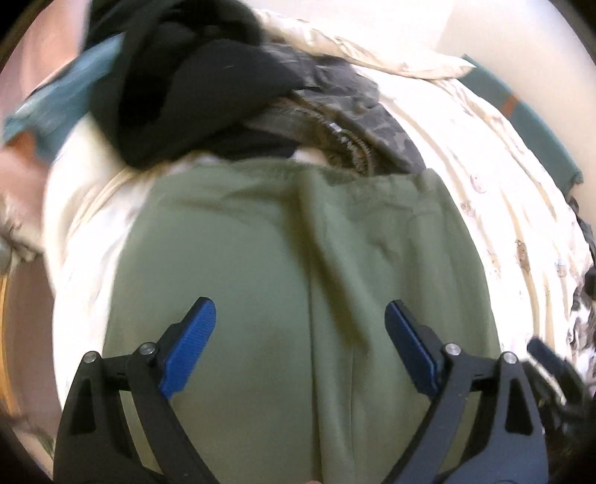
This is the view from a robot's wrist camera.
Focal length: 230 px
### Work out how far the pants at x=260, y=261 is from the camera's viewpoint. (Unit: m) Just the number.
0.192

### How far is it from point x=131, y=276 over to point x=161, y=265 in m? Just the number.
0.034

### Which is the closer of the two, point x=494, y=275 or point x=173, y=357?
point x=173, y=357

